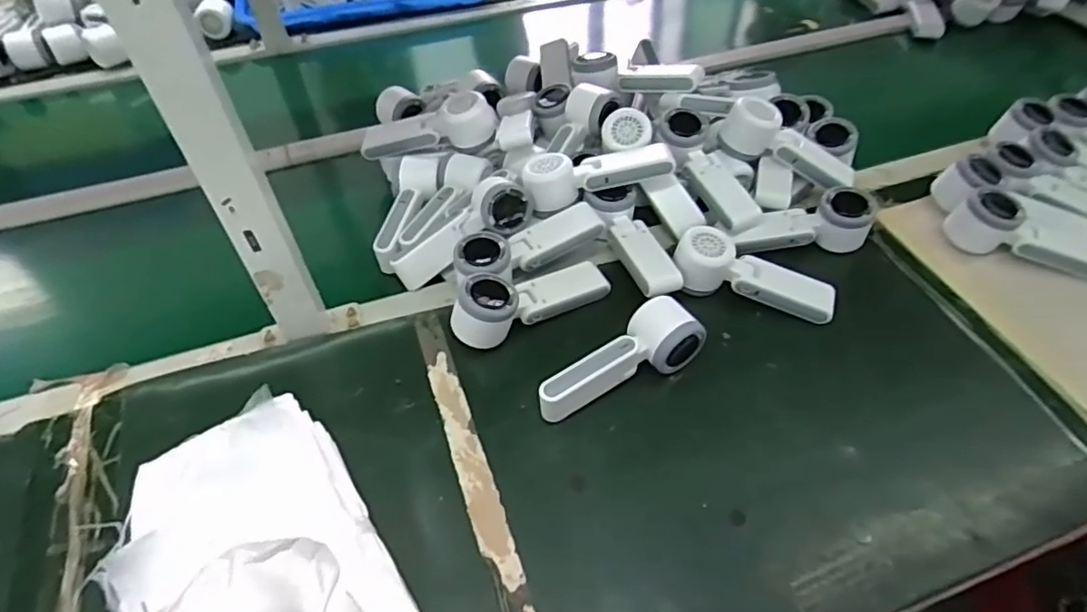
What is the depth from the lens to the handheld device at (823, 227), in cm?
66.7
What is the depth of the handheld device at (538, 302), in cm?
60.8
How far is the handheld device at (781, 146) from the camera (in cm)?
70.6
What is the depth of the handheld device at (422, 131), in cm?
75.4
